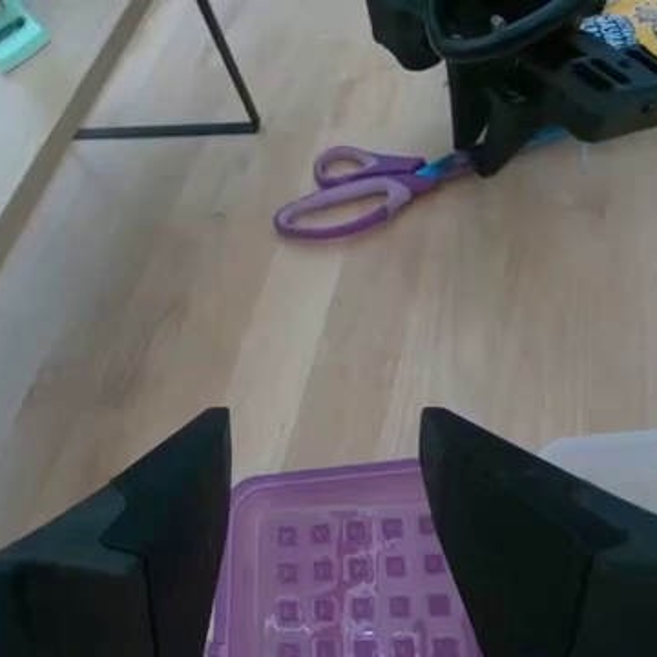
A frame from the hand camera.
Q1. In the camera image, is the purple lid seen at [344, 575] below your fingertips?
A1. yes

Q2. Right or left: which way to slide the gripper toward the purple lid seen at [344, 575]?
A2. right

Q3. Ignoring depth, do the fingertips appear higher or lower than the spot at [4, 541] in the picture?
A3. higher

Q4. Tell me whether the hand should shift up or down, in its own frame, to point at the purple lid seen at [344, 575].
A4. down

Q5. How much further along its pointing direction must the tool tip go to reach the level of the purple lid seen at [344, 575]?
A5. ~0.117 m

